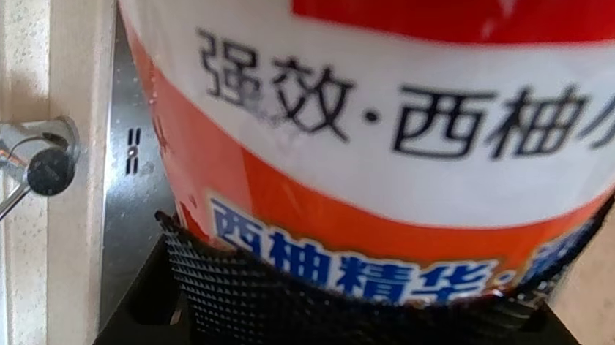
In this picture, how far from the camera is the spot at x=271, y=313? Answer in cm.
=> I'd estimate 6.9 cm.
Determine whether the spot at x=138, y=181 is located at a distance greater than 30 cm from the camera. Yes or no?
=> yes
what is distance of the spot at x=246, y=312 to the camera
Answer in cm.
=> 7.1 cm, roughly.
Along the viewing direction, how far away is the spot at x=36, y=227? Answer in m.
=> 0.533 m or so.
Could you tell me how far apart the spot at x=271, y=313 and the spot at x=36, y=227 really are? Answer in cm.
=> About 55.9 cm, straight-line.
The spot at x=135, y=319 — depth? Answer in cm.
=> About 8.7 cm from the camera.
